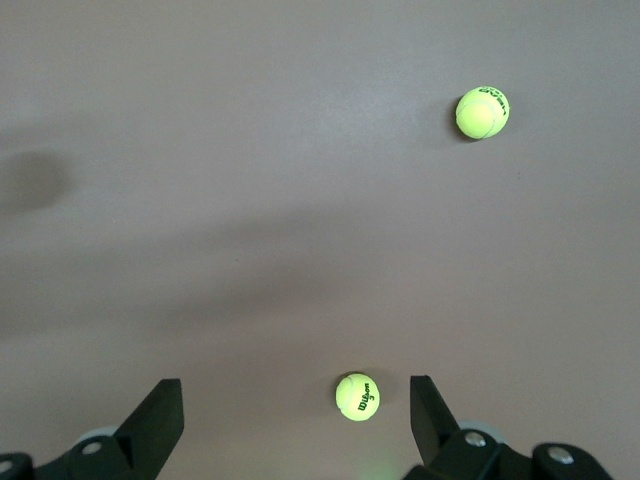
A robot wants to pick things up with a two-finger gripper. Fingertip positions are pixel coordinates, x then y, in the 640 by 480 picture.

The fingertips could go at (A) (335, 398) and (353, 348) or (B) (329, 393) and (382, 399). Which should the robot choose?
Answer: B

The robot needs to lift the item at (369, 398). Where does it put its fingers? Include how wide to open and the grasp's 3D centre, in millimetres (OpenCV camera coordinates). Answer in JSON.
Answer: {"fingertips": [[329, 398], [384, 389]], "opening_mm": 86, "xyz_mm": [54, 239, 606]}

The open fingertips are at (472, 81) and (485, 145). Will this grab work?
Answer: Yes

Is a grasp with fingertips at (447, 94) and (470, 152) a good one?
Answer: No

